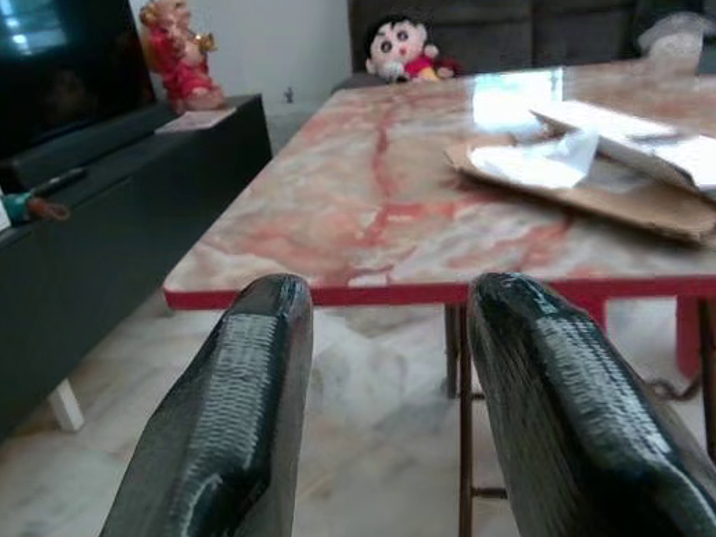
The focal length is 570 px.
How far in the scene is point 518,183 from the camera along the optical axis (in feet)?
1.54

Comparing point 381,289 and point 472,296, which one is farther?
point 381,289

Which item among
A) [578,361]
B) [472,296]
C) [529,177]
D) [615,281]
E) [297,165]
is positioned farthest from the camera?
[297,165]

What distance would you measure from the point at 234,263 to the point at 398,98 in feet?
2.08

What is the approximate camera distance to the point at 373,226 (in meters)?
0.48

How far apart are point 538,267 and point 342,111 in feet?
2.09

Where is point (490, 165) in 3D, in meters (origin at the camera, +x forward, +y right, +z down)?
(0.506, 0.119, -0.093)

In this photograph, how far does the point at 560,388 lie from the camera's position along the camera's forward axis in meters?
0.06

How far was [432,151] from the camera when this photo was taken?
664 mm

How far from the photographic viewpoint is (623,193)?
430mm

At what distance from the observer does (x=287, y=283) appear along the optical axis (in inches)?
3.53

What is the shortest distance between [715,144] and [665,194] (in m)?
0.05

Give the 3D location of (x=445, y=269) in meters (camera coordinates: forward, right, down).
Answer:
(0.395, 0.061, 0.000)

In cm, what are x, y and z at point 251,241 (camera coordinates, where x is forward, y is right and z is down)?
(48.8, -9.2, -2.4)

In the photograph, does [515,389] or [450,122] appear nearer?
[515,389]

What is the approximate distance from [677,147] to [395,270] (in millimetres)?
220

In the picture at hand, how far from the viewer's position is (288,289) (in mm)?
86

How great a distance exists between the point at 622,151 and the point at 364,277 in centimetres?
23.1

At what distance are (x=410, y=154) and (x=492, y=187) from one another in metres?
0.17

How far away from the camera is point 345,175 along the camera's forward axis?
628 mm

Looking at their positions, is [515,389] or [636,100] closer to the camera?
[515,389]

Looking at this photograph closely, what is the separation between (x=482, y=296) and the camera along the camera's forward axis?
90 millimetres

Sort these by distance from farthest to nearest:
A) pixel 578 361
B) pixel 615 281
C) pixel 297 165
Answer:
pixel 297 165
pixel 615 281
pixel 578 361
